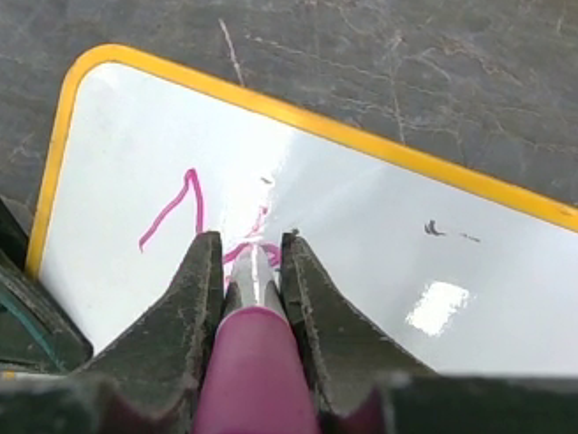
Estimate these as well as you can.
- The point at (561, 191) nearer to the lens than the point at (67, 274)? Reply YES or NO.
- NO
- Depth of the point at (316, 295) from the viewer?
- Maybe 0.114 m.
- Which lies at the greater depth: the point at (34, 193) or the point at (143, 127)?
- The point at (34, 193) is the more distant one.
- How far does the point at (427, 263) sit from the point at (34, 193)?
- Approximately 0.249 m.
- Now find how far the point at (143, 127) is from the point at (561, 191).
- Straight line: 0.211 m.
